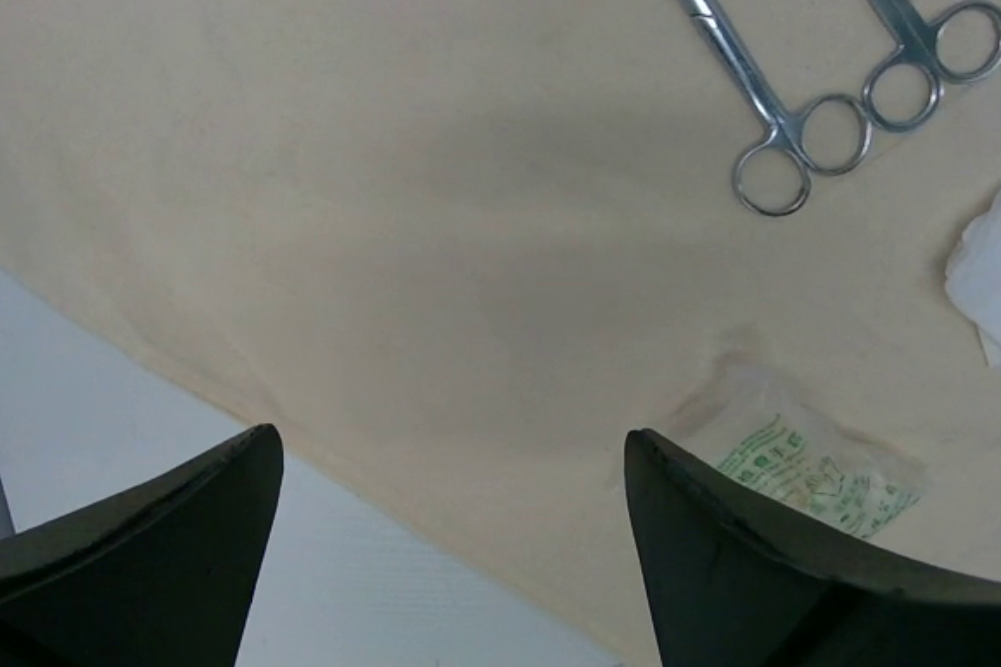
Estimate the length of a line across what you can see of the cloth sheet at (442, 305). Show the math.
Actual size ≈ 39.1 cm
Edges: (54, 305), (949, 305)
Size in the image = 949 - 54 = 895 px
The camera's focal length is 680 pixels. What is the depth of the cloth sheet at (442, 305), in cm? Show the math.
Depth = focal length × actual size / size in the image = 680 × 39.1 / 895 = 29.7 cm
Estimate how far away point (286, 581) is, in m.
0.354
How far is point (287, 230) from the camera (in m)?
0.289
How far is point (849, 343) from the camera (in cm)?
28.6
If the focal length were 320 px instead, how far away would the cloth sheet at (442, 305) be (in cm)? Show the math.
Depth = focal length × actual size / size in the image = 320 × 39.1 / 895 = 14.0 cm
